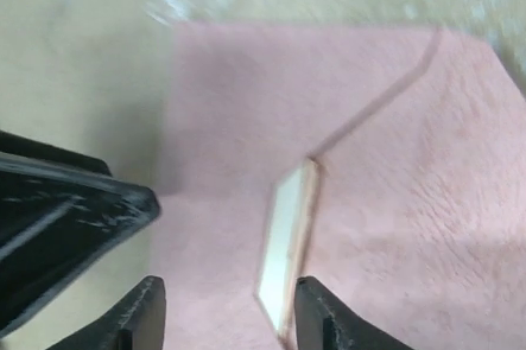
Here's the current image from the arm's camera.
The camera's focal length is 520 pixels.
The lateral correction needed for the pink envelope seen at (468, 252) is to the right.
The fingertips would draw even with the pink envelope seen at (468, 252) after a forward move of 2.6 cm.
